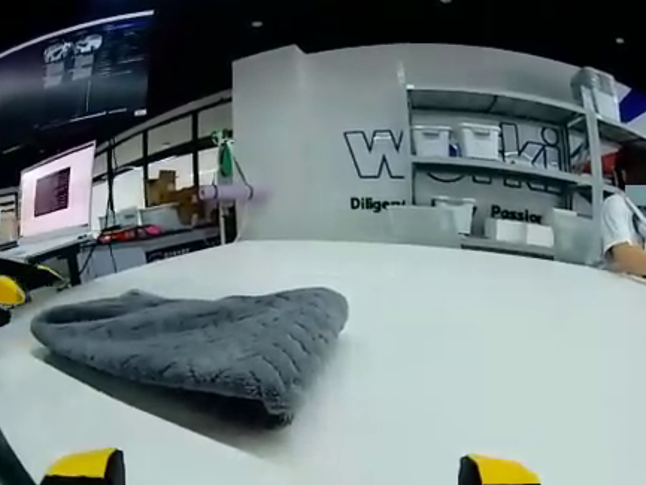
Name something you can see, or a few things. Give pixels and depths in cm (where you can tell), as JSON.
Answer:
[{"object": "lit monitor", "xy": [60, 191], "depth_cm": 59.9}, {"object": "towel", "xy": [202, 339]}]

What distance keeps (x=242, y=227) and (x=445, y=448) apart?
2.90 m

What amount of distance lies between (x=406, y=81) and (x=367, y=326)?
8.903 feet

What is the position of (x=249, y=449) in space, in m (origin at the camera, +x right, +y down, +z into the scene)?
(-0.040, 0.116, 0.145)

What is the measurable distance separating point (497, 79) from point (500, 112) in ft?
1.87

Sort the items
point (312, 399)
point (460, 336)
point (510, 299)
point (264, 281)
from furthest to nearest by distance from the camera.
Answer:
point (264, 281) > point (510, 299) > point (460, 336) > point (312, 399)

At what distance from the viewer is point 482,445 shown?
0.14 meters

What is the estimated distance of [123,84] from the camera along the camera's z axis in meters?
0.60

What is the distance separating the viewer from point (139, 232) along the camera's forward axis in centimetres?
220.2

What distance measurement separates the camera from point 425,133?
1997 mm

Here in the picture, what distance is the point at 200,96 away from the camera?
3.23 m

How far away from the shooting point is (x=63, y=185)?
60.0 cm

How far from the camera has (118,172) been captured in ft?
12.88

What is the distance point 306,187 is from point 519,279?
90.90 inches

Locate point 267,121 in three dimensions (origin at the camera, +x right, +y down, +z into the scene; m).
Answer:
(-0.484, -1.150, 2.771)

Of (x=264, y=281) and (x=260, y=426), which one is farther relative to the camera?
(x=264, y=281)

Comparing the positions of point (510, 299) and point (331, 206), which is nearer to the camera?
point (510, 299)

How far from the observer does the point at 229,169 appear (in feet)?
8.77
